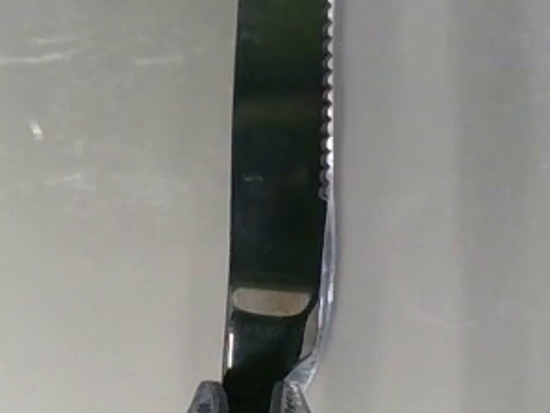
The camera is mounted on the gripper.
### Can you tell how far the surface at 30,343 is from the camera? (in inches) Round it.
10

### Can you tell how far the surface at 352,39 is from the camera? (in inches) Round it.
8

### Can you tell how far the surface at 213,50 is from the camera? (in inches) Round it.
8

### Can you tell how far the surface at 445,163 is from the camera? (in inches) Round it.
8

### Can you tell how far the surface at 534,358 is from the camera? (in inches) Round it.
9

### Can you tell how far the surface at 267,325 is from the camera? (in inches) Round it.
5

